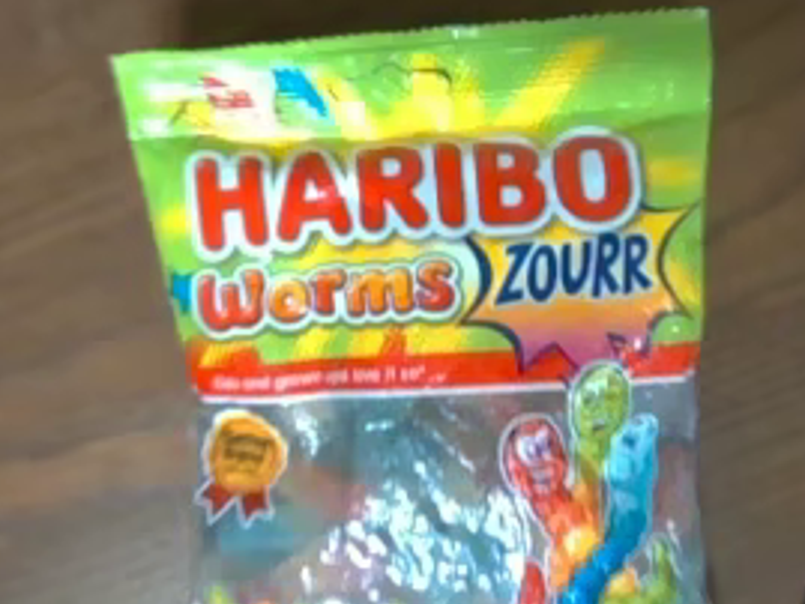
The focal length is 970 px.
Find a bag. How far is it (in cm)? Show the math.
Location: (426, 186)
Endpoints: (203, 413), (693, 387)
Size in pixels = √((693 − 203)² + (413 − 387)²) = 491 px
Actual size ≈ 12.0 cm
Distance from the camera = focal length × actual size / size in pixels = 970 × 12.0 / 491 = 23.7 cm
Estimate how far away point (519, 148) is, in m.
0.229
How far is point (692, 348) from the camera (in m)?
0.233
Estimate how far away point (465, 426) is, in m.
0.231
